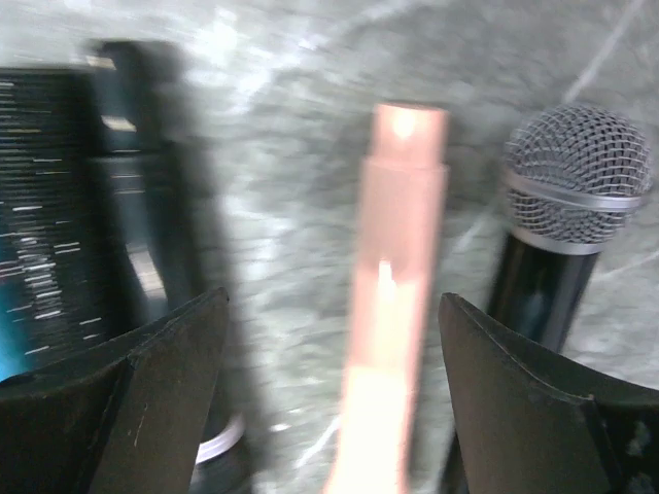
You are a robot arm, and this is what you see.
what's the gap in depth from the spot at <528, 304> to the spot at <299, 243>
A: 3.7 inches B: 2.2 inches C: 1.3 inches D: 0.7 inches
C
The spot at <358, 302>: more than 3.8 inches from the lens or not?
A: Yes B: No
A
I want to know how far the spot at <387, 344> is from the spot at <299, 243>.
A: 2.3 inches B: 0.3 inches C: 1.1 inches D: 0.5 inches
A
Which of these is closer to the viewer: the spot at <298, 385> or the spot at <332, 157>?
A: the spot at <332, 157> B: the spot at <298, 385>
A
Guess how far the spot at <387, 344> is from the lens.
A: 7.4 inches B: 13.9 inches
A
Checking: how far is the spot at <624, 275> from my camera right now?
A: 8.0 inches B: 15.2 inches
A
